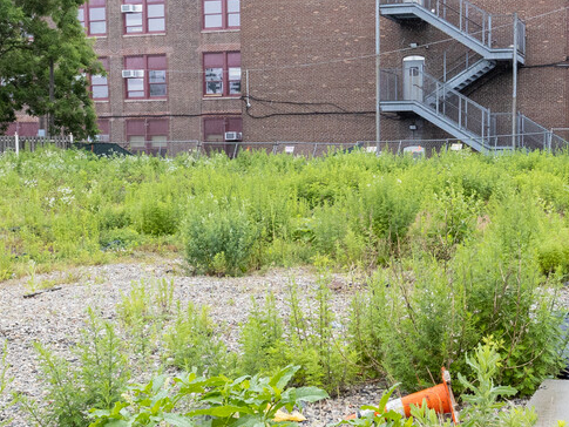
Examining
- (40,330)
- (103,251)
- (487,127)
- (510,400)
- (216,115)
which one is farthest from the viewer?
(216,115)

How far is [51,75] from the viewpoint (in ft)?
137

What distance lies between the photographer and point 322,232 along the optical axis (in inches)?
439

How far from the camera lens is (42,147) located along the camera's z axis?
115 feet

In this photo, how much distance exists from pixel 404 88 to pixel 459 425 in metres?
33.5

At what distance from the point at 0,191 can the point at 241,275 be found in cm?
878

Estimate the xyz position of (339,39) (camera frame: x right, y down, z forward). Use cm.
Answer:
(253, -783, 4013)

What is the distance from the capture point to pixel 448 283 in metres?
5.67

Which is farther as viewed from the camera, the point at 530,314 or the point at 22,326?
the point at 22,326

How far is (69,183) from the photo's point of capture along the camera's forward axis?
17.7m

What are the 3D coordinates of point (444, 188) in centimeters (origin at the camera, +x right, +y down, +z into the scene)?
(257, -41, 1399)

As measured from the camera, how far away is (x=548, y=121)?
36.0m

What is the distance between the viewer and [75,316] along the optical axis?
8103 millimetres

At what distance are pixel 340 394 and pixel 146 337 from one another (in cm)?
148

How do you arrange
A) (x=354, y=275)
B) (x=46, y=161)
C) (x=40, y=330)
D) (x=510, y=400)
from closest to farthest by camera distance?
(x=510, y=400) → (x=40, y=330) → (x=354, y=275) → (x=46, y=161)

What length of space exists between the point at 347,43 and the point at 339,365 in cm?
3544

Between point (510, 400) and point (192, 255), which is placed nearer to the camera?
point (510, 400)

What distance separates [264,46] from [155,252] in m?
30.4

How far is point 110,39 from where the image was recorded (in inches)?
2122

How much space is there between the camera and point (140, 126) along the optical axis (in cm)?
5275

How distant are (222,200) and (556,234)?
17.6ft

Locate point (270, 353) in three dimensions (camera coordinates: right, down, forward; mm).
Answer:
(-87, 878, 5459)

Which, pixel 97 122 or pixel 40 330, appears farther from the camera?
pixel 97 122
